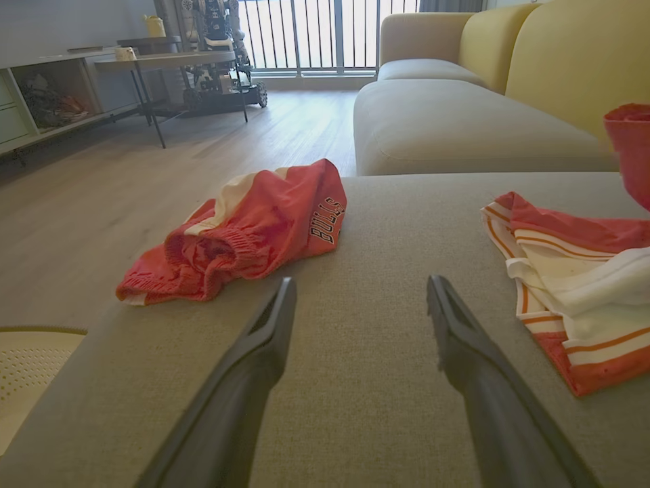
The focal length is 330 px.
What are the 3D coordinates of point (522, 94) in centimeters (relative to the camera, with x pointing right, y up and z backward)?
(81.9, 62.5, -130.7)

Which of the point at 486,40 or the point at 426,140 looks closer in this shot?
the point at 426,140

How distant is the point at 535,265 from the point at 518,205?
62 mm

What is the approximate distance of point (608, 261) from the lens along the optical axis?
23.5 cm

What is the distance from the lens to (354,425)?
0.19m

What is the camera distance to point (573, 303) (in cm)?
21.4

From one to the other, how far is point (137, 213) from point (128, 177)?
0.45m

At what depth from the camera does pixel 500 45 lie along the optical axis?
1.58 metres

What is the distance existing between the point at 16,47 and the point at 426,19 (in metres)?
2.72

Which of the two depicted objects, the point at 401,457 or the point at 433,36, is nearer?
the point at 401,457

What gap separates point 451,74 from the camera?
5.948 ft

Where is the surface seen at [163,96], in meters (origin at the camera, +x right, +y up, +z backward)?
(-1.424, 1.308, -3.110)

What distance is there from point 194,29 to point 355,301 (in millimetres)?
3174

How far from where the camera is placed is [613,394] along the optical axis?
0.601 ft

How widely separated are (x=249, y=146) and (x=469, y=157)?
1.61 m

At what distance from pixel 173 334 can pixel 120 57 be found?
2193 mm

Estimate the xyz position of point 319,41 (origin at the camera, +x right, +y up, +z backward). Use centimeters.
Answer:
(-4.9, 226.1, -377.9)

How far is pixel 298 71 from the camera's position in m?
3.94

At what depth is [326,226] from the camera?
1.114 ft

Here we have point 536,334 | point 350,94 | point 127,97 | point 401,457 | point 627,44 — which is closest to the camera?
point 401,457

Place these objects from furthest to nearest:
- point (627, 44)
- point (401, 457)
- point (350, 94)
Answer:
point (350, 94) → point (627, 44) → point (401, 457)

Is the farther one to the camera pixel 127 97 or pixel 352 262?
pixel 127 97

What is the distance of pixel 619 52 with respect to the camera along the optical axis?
734 millimetres
